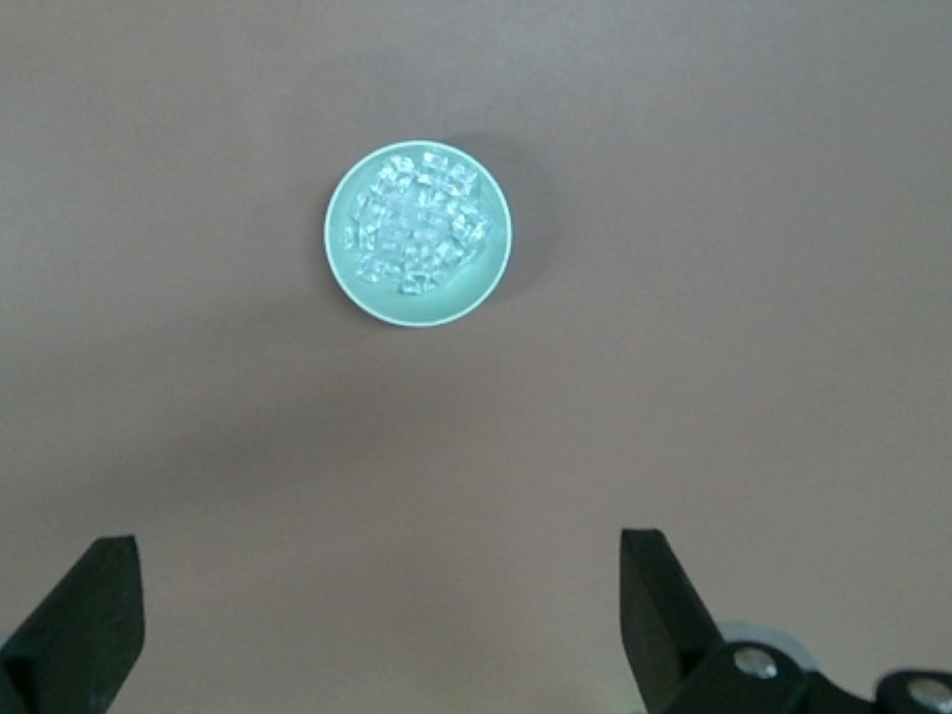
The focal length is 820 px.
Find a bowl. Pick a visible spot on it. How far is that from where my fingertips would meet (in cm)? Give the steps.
Where the fingertips would meet: pixel (382, 547), depth ~ 16.4 cm
Bowl: pixel (442, 305), depth ~ 60.8 cm
Forward = object depth - fingertip depth = 60.8 - 16.4 = 44.4 cm
Right of the fingertips ~ 1.6 cm
Down from the fingertips ~ -1.9 cm
Distance = sqrt(forward**2 + right**2 + down**2) = sqrt(44.4**2 + 1.6**2 + (-1.9)**2) = 44.5 cm
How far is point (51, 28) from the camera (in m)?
0.614
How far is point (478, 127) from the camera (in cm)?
62.3
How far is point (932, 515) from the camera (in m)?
0.665
